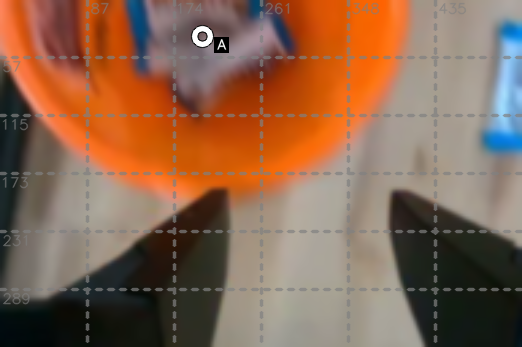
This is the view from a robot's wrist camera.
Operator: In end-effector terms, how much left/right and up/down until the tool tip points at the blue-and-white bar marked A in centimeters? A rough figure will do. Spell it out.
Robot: Left by six centimetres / up by two centimetres
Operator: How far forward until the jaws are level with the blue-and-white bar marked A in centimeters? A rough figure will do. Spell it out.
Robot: Nineteen centimetres
